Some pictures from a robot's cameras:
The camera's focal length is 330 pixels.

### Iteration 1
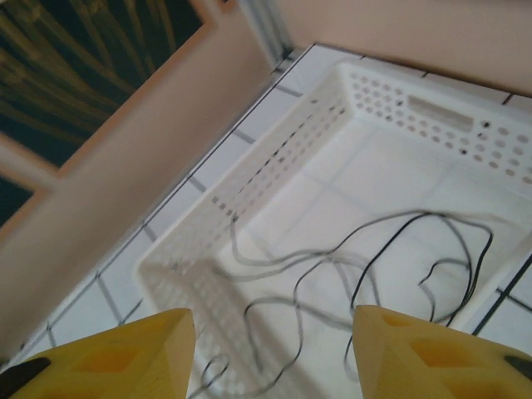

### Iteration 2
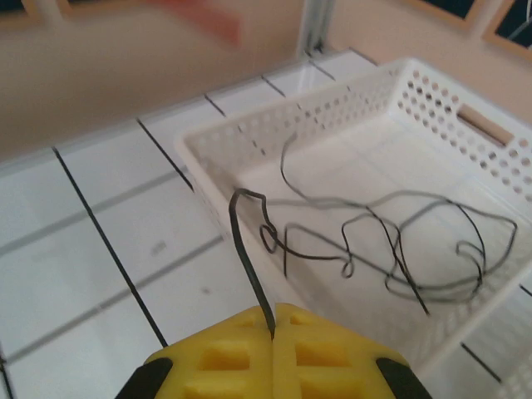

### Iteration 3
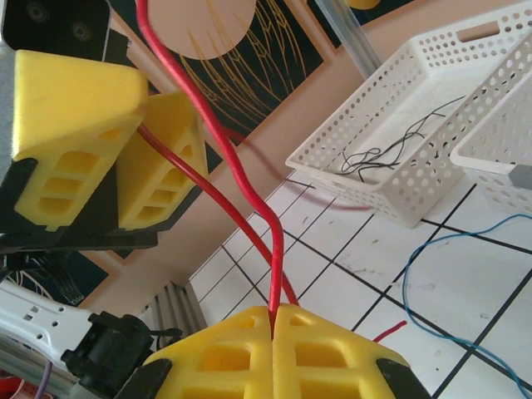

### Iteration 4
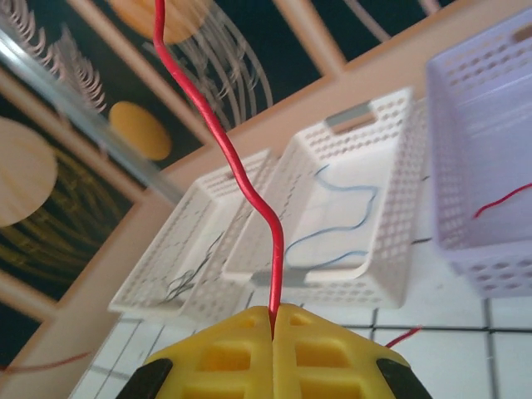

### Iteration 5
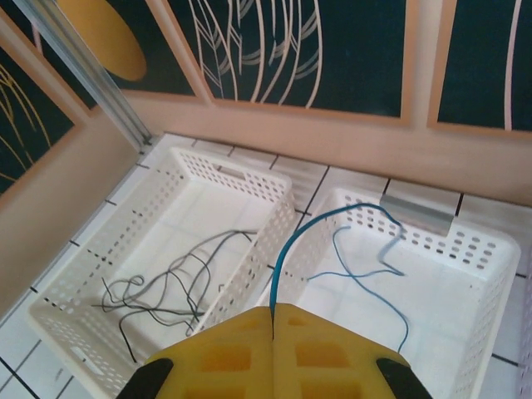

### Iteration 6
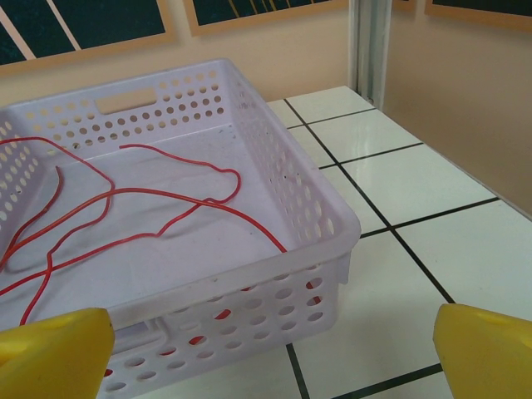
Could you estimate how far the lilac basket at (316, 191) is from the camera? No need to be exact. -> Approximately 7in
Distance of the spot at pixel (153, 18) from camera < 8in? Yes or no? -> No
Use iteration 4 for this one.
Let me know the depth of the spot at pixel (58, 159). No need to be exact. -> Approximately 31in
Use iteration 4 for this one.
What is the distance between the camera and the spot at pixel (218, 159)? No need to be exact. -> Approximately 33in
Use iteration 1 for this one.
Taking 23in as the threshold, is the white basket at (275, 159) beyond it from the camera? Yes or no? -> No
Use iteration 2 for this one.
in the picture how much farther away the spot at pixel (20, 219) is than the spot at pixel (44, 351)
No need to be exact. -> Approximately 3in
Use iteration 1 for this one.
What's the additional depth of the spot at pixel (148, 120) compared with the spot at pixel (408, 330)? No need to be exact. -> Approximately 17in
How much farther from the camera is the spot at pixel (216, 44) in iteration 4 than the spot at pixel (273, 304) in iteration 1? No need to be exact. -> 10in
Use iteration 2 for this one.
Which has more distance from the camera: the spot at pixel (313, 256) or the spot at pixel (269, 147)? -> The spot at pixel (269, 147)
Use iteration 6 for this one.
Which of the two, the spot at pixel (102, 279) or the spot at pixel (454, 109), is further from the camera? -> The spot at pixel (454, 109)
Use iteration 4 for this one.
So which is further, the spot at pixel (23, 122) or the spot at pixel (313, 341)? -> The spot at pixel (23, 122)
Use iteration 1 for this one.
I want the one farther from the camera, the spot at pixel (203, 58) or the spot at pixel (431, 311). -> The spot at pixel (203, 58)
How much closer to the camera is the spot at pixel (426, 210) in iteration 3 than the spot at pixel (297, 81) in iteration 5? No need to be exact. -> 3in
